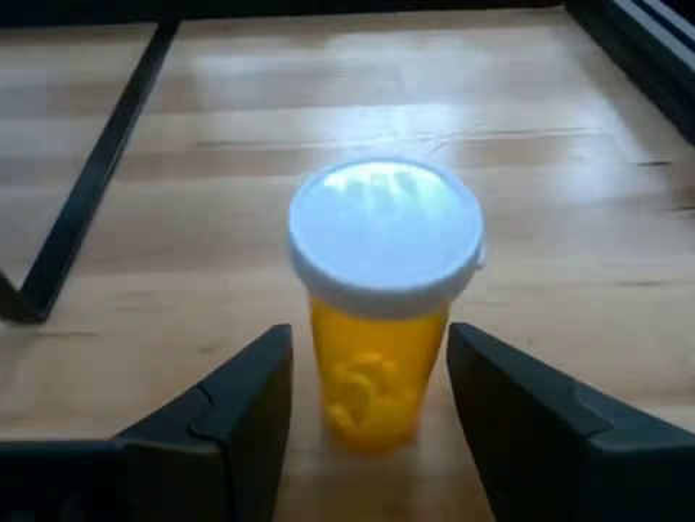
Of the spot at (44, 99) and the spot at (540, 337), the lower depth value goes to the spot at (540, 337).
Measured from the camera, the upright orange white-capped medicine bottle near (382, 296) is 6.3 centimeters away.
The z-distance from the camera to the spot at (191, 54) is 23.7 centimeters.
From the viewpoint of this photo, the spot at (590, 296) is 13.0 centimeters away.
distance from the spot at (540, 337) to the upright orange white-capped medicine bottle near (382, 296) is roughly 7.6 centimeters
Looking through the camera, the spot at (310, 431) is about 10.6 centimeters away.
Looking through the camera, the spot at (427, 250) is about 6.6 centimeters away.
The segment joining the spot at (191, 54) and the spot at (310, 431) has a length of 20.8 centimeters.
